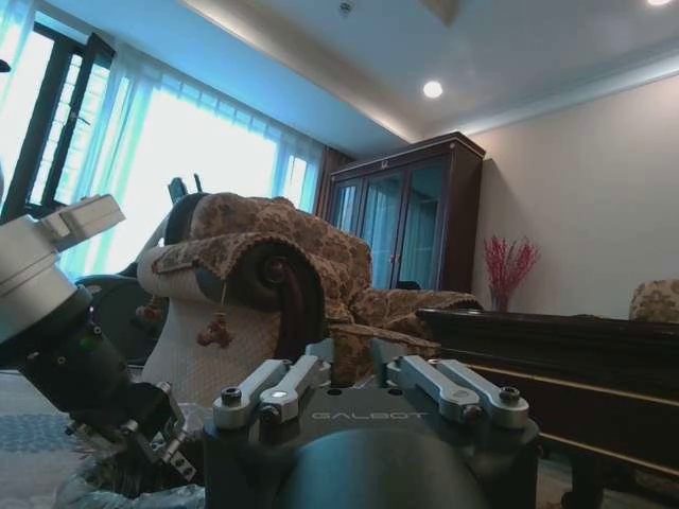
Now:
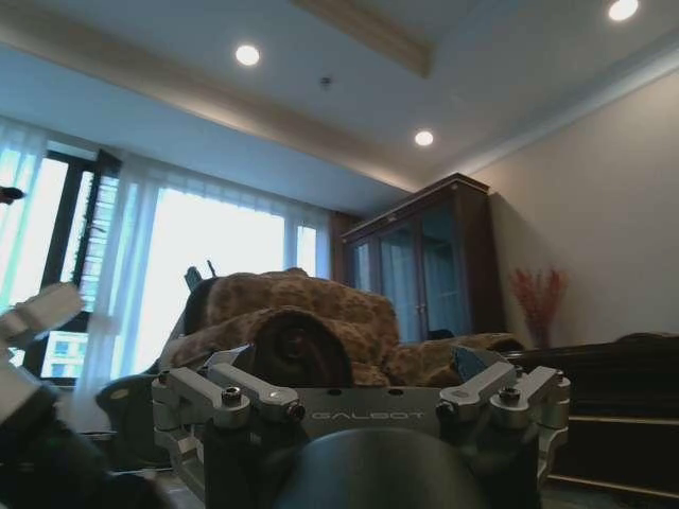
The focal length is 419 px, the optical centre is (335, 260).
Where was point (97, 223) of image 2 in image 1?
[82, 113]
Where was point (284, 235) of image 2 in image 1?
[274, 162]
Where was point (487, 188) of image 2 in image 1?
[483, 152]
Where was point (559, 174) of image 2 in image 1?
[555, 152]
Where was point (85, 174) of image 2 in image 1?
[73, 57]
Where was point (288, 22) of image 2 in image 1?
out of view
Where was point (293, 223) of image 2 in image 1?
[285, 151]
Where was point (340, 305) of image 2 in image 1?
[320, 241]
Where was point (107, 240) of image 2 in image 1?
[92, 133]
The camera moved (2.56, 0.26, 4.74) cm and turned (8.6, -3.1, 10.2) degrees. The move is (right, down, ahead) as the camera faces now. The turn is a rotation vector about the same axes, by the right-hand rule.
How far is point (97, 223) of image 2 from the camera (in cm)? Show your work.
Match in image 1: (82, 113)
Lens distortion: small
With the camera's turn undone = (82, 113) rotated by (-8.6, 3.1, -10.2) degrees = (104, 225)
Parallax in x = 104 - 97 = 7 px, too small to triangulate
Depth by eye ~ 332.8 cm
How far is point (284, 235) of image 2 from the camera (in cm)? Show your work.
Match in image 1: (274, 162)
Lens distortion: small
With the camera's turn undone = (274, 162) rotated by (-8.6, 3.1, -10.2) degrees = (288, 237)
Parallax in x = 288 - 284 = 4 px, too small to triangulate
Depth by eye ~ 429.8 cm
